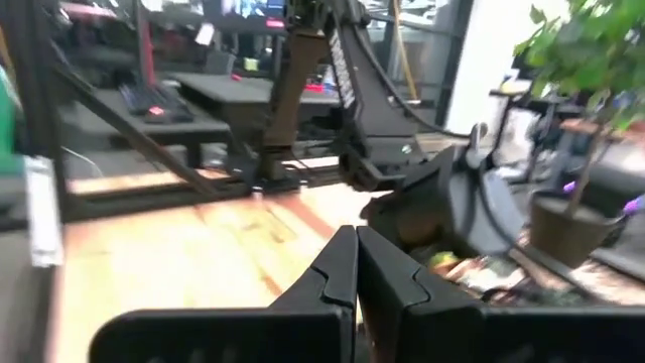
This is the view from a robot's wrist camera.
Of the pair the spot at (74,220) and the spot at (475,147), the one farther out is the spot at (74,220).
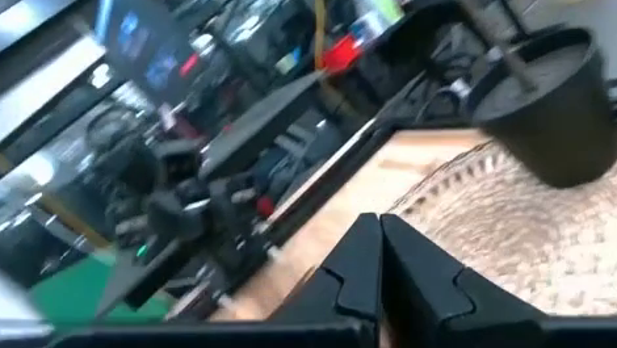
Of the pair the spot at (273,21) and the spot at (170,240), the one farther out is the spot at (273,21).
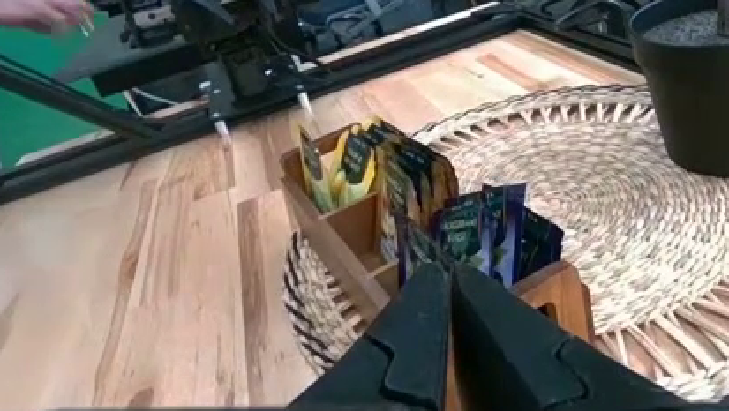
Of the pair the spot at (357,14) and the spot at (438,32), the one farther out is the spot at (357,14).
